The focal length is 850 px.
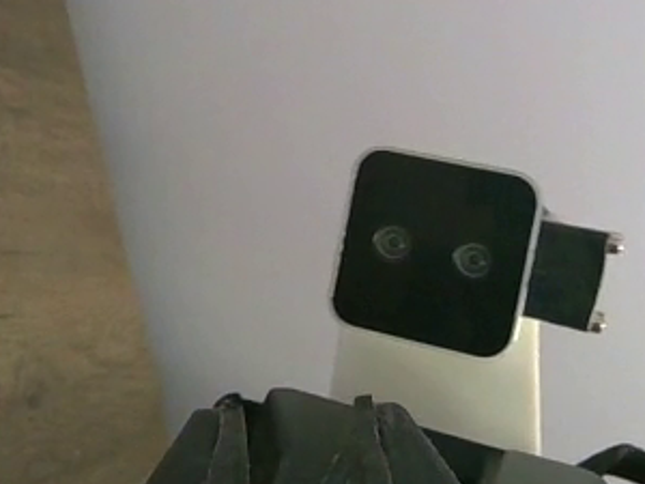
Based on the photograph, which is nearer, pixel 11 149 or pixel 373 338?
pixel 373 338

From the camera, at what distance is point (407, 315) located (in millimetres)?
193

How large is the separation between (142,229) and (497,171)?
599 mm

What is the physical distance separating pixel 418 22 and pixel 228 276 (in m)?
0.269

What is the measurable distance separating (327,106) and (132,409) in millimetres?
289

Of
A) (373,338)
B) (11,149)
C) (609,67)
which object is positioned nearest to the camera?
(373,338)

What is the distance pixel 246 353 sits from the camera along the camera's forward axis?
731 mm

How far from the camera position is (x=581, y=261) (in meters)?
0.189

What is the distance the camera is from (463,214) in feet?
0.618

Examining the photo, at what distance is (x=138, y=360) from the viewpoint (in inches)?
26.37

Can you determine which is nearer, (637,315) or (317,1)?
(637,315)

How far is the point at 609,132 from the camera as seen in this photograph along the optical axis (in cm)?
65.3

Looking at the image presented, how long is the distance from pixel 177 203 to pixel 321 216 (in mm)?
131

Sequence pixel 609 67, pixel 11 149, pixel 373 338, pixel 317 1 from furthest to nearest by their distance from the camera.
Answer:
pixel 317 1 → pixel 609 67 → pixel 11 149 → pixel 373 338

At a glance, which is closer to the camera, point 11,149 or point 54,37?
point 11,149

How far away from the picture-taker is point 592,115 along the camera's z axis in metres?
0.656

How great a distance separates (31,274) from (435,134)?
0.331 metres

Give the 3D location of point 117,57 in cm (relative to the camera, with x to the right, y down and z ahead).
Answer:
(-18.9, -17.0, 75.5)

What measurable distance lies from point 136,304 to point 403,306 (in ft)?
1.736

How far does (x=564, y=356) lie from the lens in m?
0.668

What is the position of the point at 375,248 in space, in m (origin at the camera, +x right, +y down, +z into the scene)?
(0.012, 0.001, 0.193)

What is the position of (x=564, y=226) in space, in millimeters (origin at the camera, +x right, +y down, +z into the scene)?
(54, -4, 190)

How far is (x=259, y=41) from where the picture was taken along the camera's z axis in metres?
0.722
